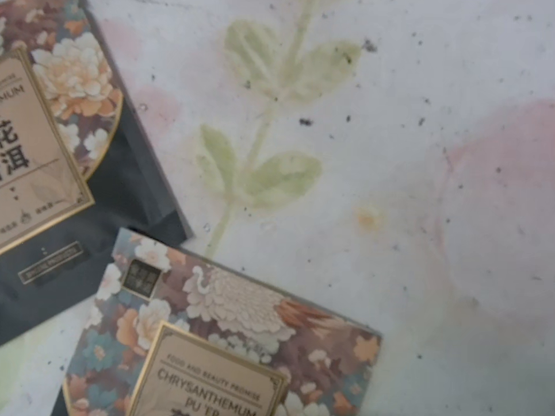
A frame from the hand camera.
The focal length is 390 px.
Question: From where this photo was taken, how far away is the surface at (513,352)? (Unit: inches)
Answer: Around 4.2 inches

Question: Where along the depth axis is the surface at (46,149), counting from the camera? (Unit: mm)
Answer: Around 113 millimetres

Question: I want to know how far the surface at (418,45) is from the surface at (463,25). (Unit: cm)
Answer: Around 1.4 centimetres

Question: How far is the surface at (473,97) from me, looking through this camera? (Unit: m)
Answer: Around 0.119 metres

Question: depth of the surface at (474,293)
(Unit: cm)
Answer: Around 11.0 centimetres

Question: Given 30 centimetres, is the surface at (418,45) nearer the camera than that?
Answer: Yes

